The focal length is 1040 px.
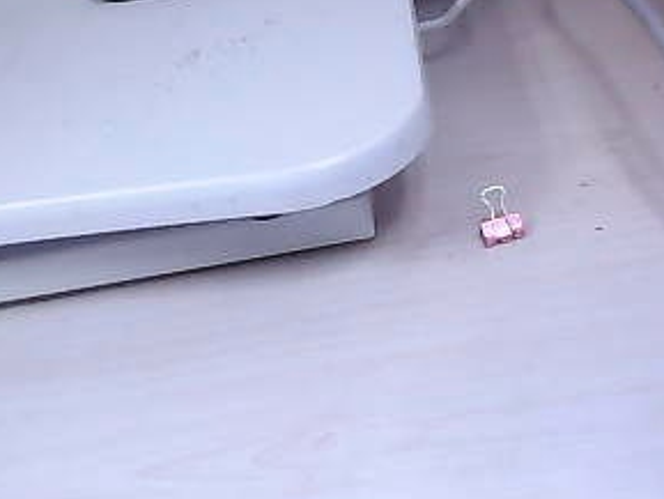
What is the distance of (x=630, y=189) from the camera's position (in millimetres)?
414

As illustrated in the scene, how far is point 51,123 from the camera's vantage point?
1.466ft

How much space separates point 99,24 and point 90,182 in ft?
0.576

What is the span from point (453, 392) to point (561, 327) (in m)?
0.045

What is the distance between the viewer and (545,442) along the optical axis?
31.1 centimetres

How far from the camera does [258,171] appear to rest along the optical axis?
37.4 centimetres

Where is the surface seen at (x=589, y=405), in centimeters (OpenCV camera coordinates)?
(7.9, 4.8, 32.0)

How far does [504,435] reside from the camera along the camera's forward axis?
31.6 centimetres

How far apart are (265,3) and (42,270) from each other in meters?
0.179

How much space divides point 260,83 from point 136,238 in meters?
0.085

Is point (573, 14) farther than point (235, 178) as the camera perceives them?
Yes

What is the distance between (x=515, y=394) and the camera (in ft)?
1.083

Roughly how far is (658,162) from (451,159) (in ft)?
0.280

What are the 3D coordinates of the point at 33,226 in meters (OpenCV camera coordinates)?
(-0.112, -0.009, 0.391)

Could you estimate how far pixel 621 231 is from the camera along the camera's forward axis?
391 mm

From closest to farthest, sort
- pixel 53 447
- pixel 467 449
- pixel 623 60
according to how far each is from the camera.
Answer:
pixel 467 449
pixel 53 447
pixel 623 60

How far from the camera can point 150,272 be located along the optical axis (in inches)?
16.48

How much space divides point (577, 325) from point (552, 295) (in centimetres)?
1.9

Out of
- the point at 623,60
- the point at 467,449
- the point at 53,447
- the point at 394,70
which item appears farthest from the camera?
the point at 623,60

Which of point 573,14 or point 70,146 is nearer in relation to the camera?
point 70,146

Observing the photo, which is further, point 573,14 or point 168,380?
point 573,14

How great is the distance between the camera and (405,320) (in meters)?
0.372

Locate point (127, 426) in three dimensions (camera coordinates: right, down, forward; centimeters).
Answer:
(-7.0, 6.1, 35.3)
